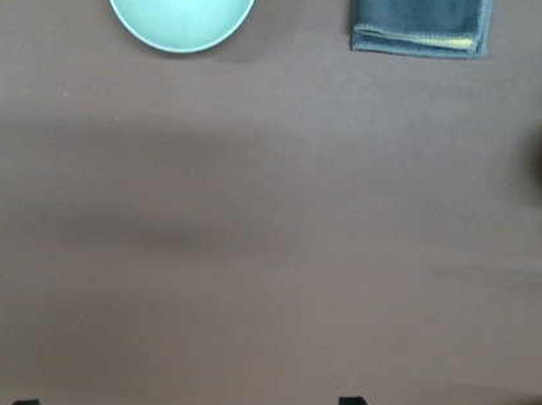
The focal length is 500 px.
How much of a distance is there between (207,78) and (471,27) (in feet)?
0.812

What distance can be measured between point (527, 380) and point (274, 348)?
0.887 feet

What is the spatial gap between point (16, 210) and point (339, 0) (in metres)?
0.395

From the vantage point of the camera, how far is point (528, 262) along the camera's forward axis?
530 millimetres

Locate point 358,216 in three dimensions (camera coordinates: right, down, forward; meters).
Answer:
(0.087, 0.014, 0.522)

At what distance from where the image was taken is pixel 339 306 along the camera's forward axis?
1.769 feet

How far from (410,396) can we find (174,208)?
0.329 meters

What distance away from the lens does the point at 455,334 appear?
0.544 meters

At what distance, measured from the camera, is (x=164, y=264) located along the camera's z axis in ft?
1.744

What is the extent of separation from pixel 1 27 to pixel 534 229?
572 millimetres

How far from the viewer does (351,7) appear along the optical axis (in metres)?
0.487

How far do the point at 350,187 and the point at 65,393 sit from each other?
40.1 centimetres

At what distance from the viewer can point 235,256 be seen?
530 millimetres

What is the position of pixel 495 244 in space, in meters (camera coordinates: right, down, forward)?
(0.225, 0.043, 0.526)

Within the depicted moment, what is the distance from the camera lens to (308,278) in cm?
53.4

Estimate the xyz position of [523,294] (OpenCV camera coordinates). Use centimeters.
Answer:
(25.7, 9.5, 53.6)

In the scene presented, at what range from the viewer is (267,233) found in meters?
0.525

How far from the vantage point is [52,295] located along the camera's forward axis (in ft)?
1.766
